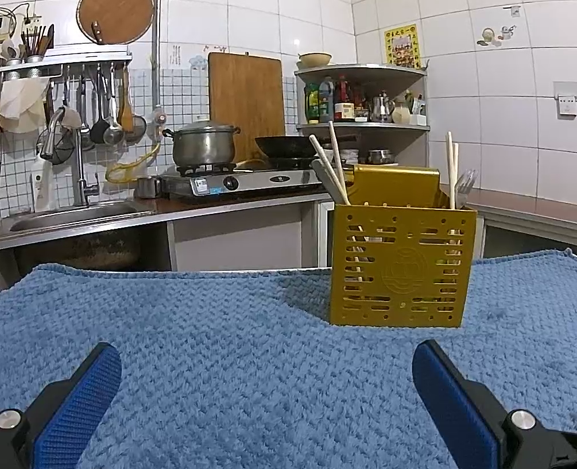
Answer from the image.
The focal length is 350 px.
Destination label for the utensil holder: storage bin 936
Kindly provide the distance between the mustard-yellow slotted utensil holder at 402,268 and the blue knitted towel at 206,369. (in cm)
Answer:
21.3
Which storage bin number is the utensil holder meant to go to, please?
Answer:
Storage bin 936.
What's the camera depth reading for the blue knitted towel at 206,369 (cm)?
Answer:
28.6
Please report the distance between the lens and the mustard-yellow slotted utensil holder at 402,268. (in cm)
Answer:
34.8
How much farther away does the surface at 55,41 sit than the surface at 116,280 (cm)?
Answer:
64.0
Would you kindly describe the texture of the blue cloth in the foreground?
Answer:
It has a bumpy, knitted-looking texture all over.
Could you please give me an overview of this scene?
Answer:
This is a kitchen with white tiled walls, a sink, a stove with a pot and a pan, and hanging utensils. A corner shelf holds bottles and other containers. In front, a yellow slotted holder with chopsticks stands on a blue cloth, and two gripper fingers show at the bottom edge.
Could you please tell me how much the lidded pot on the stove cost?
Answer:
Sorry, the photo can't show its price.
